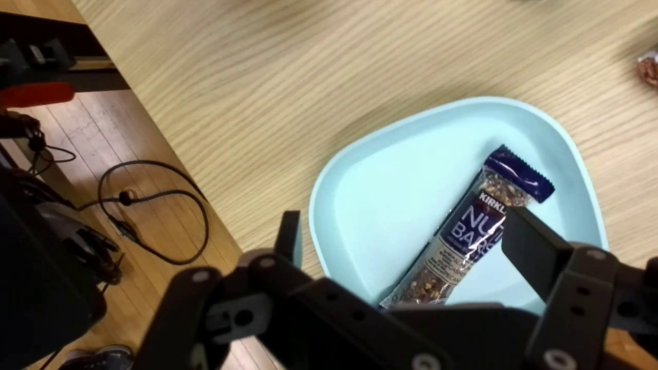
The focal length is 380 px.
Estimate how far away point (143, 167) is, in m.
1.217
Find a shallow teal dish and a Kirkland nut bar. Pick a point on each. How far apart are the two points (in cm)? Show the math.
Shallow teal dish: pixel (391, 184), depth ≈ 28.6 cm
Kirkland nut bar: pixel (508, 184), depth ≈ 25.6 cm
Gap in the image plane ≈ 7.4 cm
Depth gap = 28.6 - 25.6 = 3.0 cm
Straight-line distance = √(gap in the image plane² + depth gap²) = √(7.4² + 3.0²) = 8.0 cm
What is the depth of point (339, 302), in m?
0.090
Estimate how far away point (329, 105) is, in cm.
28.3
